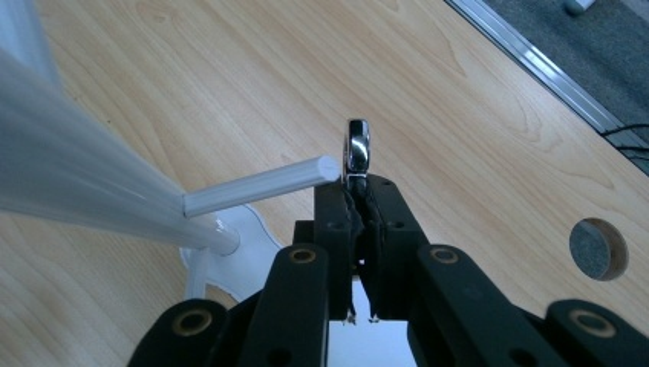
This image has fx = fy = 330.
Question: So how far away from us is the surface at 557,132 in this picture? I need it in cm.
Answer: 28.5 cm.

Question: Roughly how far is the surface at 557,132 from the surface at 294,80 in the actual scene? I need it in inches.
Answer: 9.1 in.

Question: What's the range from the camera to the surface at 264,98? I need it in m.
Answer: 0.265 m.

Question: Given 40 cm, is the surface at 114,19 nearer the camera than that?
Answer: Yes.

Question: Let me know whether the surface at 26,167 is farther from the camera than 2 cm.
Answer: Yes.

